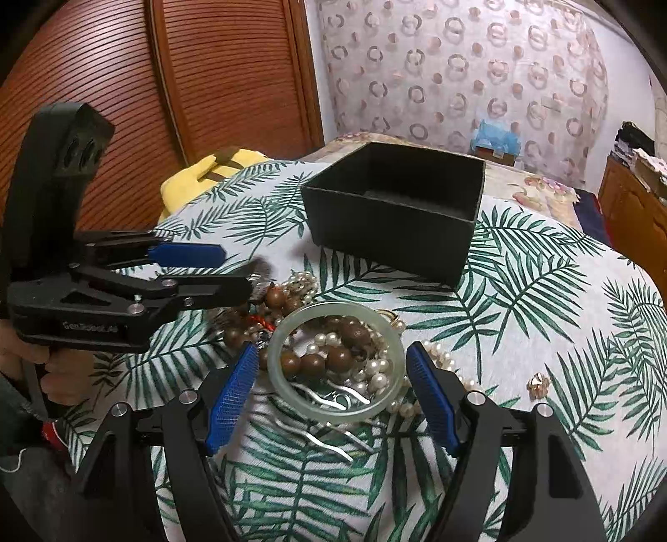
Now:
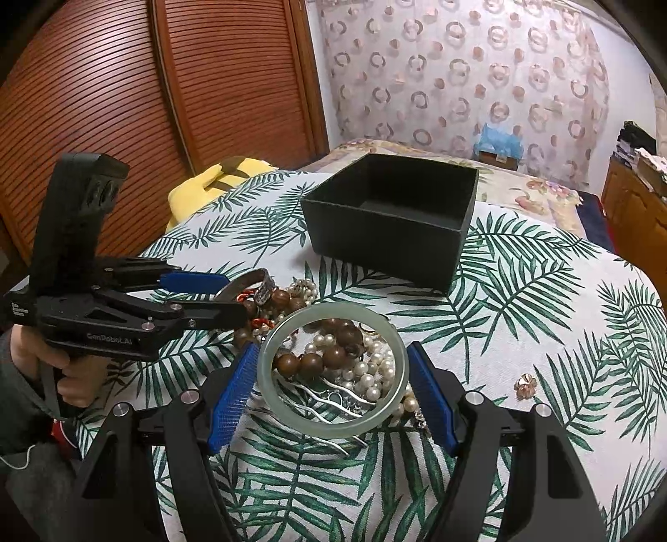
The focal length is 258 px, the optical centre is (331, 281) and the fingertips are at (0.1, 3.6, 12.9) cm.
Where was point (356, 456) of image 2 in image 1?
[364, 464]
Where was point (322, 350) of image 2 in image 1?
[325, 350]
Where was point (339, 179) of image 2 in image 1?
[339, 167]
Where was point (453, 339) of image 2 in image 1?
[464, 336]
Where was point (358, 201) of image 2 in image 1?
[360, 190]
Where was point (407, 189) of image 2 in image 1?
[411, 179]
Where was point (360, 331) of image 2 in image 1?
[367, 329]
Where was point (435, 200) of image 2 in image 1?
[441, 191]
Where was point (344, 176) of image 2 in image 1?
[344, 164]
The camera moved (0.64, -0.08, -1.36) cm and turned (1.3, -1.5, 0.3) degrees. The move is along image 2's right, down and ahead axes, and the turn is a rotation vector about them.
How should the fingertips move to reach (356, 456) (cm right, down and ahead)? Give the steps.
In image 1: (364, 464)
Lens distortion: too large to triangulate
Depth by eye ≈ 11.3 cm
Right of the camera ≈ 1.3 cm
Down from the camera ≈ 9.3 cm
Offset = (right, down, depth) - fingertips = (1.3, 9.3, 11.3) - (0.1, 3.6, 12.9) = (1.2, 5.7, -1.6) cm
Would the fingertips close on that exact spot? no
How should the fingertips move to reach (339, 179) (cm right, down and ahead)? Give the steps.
In image 1: (339, 167)
Lens distortion: small
Without the rotation = (339, 167) rotated by (-1.3, 1.5, -0.3) degrees = (345, 174)
Disparity in x = 345 - 339 = 6 px, too small to triangulate
Depth by eye ≈ 23.8 cm
Right of the camera ≈ 0.7 cm
Down from the camera ≈ -10.0 cm
Offset = (right, down, depth) - fingertips = (0.7, -10.0, 23.8) - (0.1, 3.6, 12.9) = (0.6, -13.6, 10.9) cm
Would the fingertips close on that exact spot? no
